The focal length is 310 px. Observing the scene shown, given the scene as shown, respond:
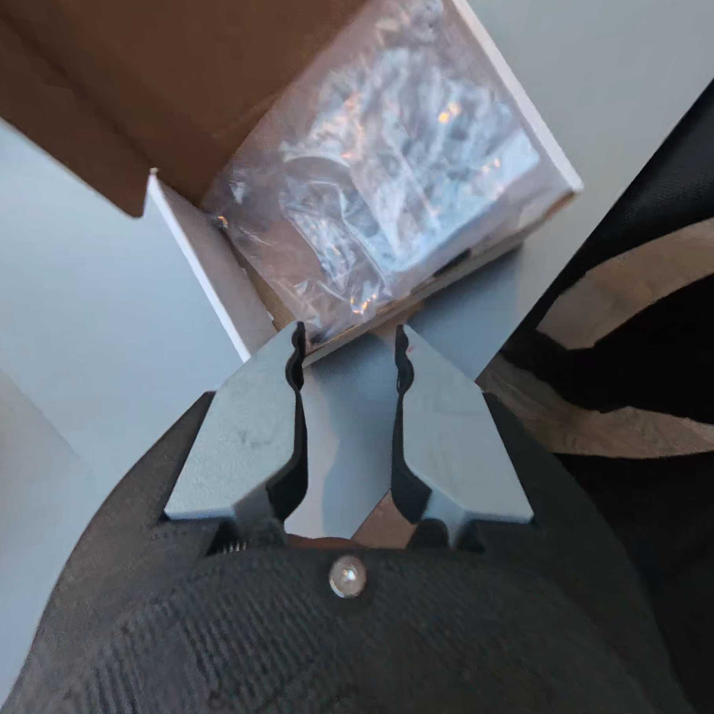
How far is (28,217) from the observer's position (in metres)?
0.23

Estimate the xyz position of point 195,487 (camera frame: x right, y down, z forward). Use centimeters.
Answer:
(-3.4, 2.8, 6.6)

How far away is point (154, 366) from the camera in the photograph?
0.660 feet

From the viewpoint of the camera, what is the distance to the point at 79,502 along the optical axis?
0.21 m

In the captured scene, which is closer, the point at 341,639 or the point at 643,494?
the point at 341,639

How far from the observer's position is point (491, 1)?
0.20 m

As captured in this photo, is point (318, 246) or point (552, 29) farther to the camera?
point (552, 29)

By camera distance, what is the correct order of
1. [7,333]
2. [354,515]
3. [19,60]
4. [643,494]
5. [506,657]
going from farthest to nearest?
[643,494] → [7,333] → [354,515] → [19,60] → [506,657]

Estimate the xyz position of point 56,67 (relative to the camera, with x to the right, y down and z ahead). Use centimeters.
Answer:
(-9.2, -8.9, 9.4)

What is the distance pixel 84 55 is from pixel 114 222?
150 mm

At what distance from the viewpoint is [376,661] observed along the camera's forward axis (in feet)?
0.14

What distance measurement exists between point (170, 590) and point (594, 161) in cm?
25.2

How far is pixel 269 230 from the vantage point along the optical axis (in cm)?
15.5

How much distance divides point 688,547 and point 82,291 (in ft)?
1.49

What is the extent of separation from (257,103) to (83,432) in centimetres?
21.9

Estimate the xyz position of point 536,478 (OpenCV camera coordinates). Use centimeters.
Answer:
(3.9, 2.7, 7.0)

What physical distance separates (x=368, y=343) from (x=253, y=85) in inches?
4.99

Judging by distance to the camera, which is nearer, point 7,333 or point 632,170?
point 632,170

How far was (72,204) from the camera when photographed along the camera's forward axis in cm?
22.5

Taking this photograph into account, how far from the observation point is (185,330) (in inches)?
7.92

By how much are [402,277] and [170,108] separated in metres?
0.11

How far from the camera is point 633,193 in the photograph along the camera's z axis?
178mm

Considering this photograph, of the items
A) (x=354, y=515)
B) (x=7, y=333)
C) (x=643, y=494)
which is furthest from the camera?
(x=643, y=494)
